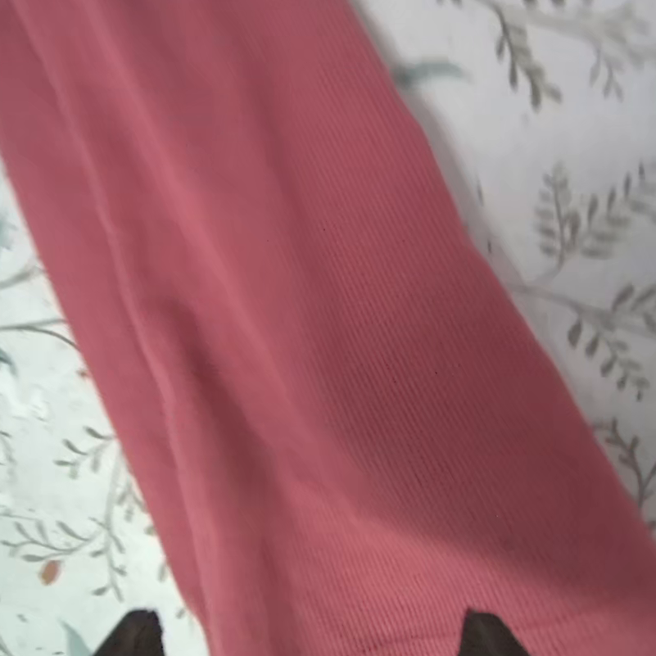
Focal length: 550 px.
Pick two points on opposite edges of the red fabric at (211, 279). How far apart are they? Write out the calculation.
True size ≈ 13.5 cm
Edges: (76, 335), (444, 184)
Size in the image = √((444 - 76)² + (335 - 184)²) = 398 px
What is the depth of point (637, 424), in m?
0.149
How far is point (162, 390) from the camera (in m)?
0.180
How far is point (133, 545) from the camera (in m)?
0.198
